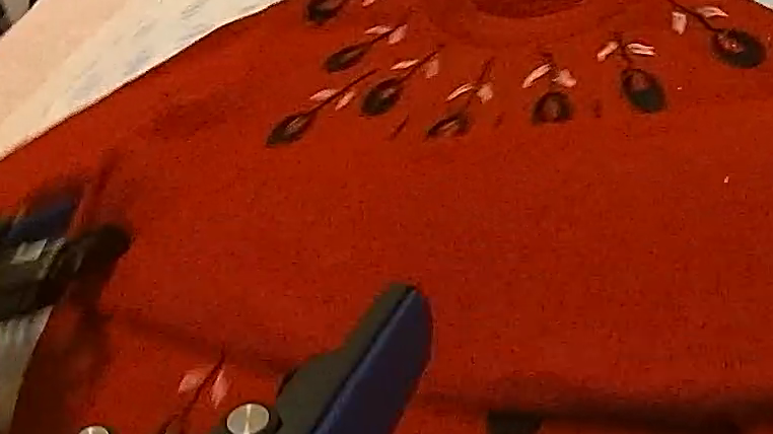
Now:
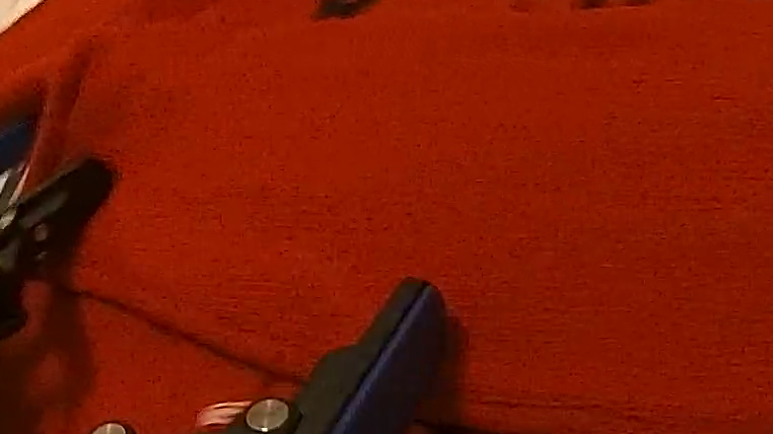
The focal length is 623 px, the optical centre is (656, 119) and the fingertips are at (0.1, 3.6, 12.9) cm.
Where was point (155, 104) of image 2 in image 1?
[161, 196]
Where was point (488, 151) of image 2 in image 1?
[361, 228]
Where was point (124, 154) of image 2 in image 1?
[139, 226]
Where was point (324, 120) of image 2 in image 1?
[267, 209]
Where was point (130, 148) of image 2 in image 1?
[143, 223]
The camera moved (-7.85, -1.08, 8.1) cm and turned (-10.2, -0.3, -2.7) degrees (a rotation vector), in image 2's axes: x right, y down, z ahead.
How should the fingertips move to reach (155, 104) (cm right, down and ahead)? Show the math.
In image 1: (161, 196)
Lens distortion: too large to triangulate
Depth ~ 15.8 cm
Right of the camera ~ -16.7 cm
Down from the camera ~ -0.5 cm
From the fingertips = (right, down, depth) - fingertips = (-16.7, -0.5, 15.8) - (0.1, 3.6, 12.9) = (-16.8, -4.1, 2.9) cm
Is that point where the fingertips would close? no
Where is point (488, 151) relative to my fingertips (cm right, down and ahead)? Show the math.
In image 1: (361, 228)
Lens distortion: too large to triangulate
Depth ~ 14.9 cm
Right of the camera = (x - centre x) * depth / focal length = (488 - 656) * 14.9 / 623 = -4.0 cm
Down from the camera = (y - centre y) * depth / focal length = (151 - 119) * 14.9 / 623 = 0.8 cm
From the fingertips = (right, down, depth) - fingertips = (-4.0, 0.8, 14.9) - (0.1, 3.6, 12.9) = (-4.1, -2.8, 2.0) cm
Is that point where the fingertips would close? no
